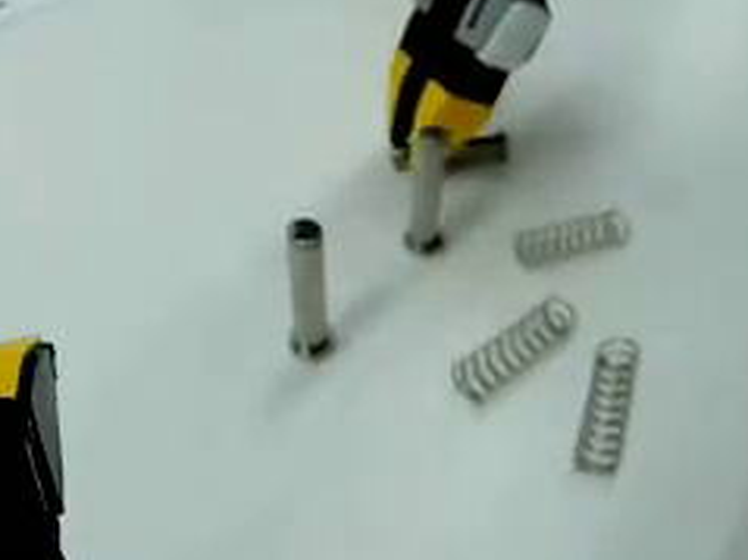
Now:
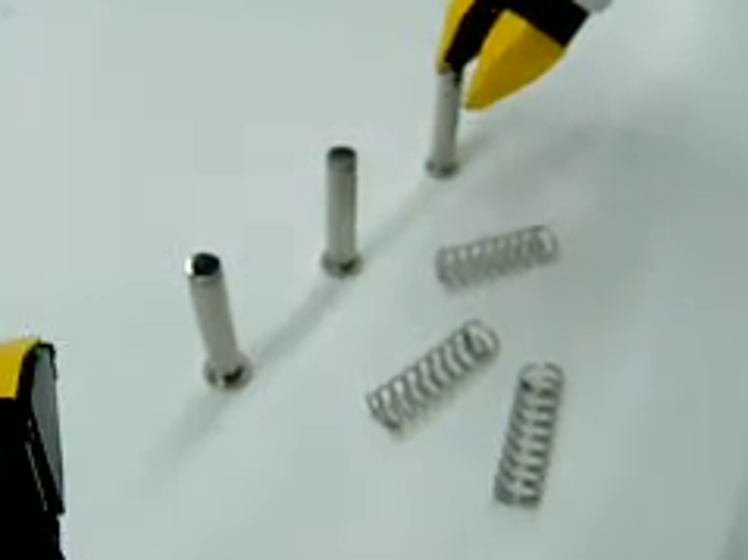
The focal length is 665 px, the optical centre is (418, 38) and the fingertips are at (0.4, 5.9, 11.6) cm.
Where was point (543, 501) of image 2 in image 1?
[619, 470]
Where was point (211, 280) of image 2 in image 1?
[311, 244]
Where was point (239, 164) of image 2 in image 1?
[293, 153]
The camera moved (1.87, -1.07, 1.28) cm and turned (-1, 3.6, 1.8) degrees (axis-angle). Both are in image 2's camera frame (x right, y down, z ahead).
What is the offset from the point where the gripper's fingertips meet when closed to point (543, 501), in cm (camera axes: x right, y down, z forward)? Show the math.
Same point in image 1: (619, 470)
Lens distortion: too large to triangulate
Depth ≈ 17.5 cm
Right of the camera ≈ 4.0 cm
Down from the camera ≈ 15.1 cm
Offset = (right, down, depth) − fingertips = (4.0, 15.1, 17.5) − (0.4, 5.9, 11.6) = (3.6, 9.2, 5.9) cm
Between the fingers? no
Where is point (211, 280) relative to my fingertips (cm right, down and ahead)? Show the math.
Same point in image 1: (311, 244)
Lens distortion: too large to triangulate
Depth ≈ 18.3 cm
Right of the camera ≈ -6.2 cm
Down from the camera ≈ 7.2 cm
Offset = (right, down, depth) − fingertips = (-6.2, 7.2, 18.3) − (0.4, 5.9, 11.6) = (-6.6, 1.3, 6.7) cm
Between the fingers? no
